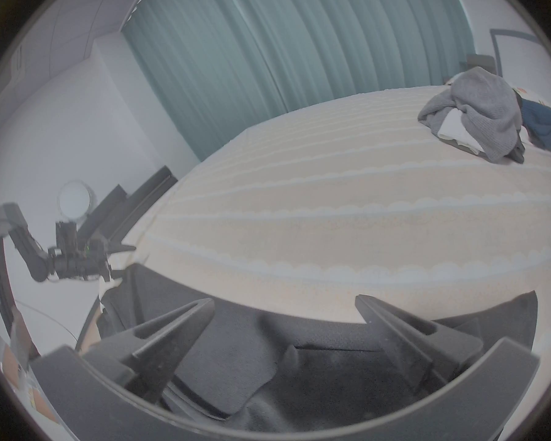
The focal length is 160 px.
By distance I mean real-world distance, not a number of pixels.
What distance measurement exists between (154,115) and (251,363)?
2680 mm

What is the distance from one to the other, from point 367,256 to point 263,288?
0.099m

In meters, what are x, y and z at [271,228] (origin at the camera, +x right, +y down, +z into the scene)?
(-0.006, 0.010, 0.200)

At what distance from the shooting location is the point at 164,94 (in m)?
1.478

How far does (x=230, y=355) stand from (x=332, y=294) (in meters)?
0.095

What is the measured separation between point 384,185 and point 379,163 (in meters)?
0.057

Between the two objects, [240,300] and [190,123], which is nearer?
[240,300]

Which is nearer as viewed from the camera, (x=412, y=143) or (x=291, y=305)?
(x=291, y=305)

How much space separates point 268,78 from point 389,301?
1.621 m

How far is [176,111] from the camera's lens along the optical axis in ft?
5.405

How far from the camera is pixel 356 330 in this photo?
0.082m

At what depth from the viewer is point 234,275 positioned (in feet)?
0.560

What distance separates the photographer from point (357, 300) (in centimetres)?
8.8

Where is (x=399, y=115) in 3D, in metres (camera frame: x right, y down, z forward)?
(0.326, -0.281, 0.301)

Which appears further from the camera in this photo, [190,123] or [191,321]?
[190,123]

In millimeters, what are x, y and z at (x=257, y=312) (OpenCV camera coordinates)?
(-15, 78, 123)

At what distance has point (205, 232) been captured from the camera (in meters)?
0.264

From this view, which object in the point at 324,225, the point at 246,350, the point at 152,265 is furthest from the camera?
the point at 152,265

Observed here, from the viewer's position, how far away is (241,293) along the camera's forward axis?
150 millimetres

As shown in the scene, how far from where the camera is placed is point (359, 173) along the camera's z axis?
200 millimetres

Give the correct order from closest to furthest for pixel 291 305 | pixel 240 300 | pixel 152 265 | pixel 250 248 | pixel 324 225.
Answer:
pixel 291 305 → pixel 240 300 → pixel 324 225 → pixel 250 248 → pixel 152 265

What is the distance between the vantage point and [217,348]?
10.7 cm

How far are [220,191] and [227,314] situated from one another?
0.304 m
